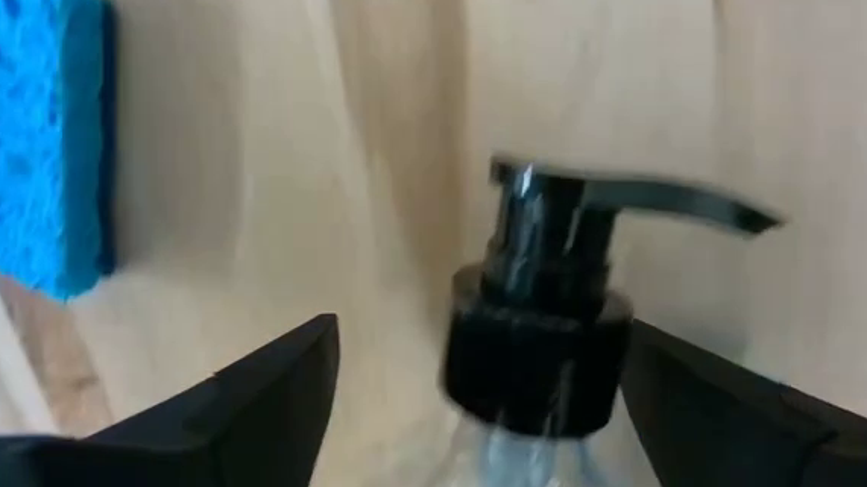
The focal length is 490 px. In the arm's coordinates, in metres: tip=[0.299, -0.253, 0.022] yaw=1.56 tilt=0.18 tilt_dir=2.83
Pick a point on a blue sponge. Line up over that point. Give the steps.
Blue sponge: at (32, 25)
Where the gripper would land: (487, 342)
Gap right in the picture ≈ -0.083 m
Gap up in the picture ≈ 0.064 m
Picture right, in the arm's axes = (cos(yaw), sin(yaw)) = (cos(1.56), sin(1.56)) = (0.011, 1.000)
Picture up, in the arm's axes = (-sin(yaw), cos(yaw)) = (-1.000, 0.011)
Move = gap right * picture right + gap up * picture up = -0.083 * (0.011, 1.000) + 0.064 * (-1.000, 0.011) = (-0.065, -0.082) m
Target = tip + move = (0.299, -0.253) + (-0.065, -0.082) = (0.234, -0.335) m
Length of the move = sqrt((-0.065)^2 + (-0.082)^2) = 0.105 m
Lined up before the move (within 0.02 m)? 0.105 >= 0.02, so no
